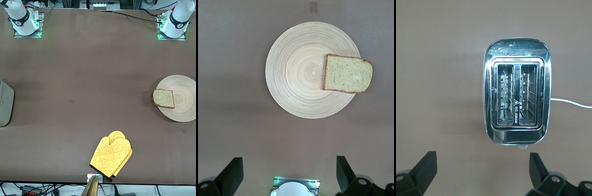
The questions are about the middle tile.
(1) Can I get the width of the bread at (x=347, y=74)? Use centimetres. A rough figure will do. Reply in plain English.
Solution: Width-wise, the bread at (x=347, y=74) comes in at 14 cm.
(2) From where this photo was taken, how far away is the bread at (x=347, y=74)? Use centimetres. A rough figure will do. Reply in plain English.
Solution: The z-distance from the camera to the bread at (x=347, y=74) is 49 cm.
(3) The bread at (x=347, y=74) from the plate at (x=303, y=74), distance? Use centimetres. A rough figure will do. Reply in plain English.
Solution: Between the bread at (x=347, y=74) and the plate at (x=303, y=74), the distance is 14 cm.
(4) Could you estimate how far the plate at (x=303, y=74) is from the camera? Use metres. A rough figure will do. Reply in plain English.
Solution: In camera coordinates, the plate at (x=303, y=74) has a depth of 0.53 m.
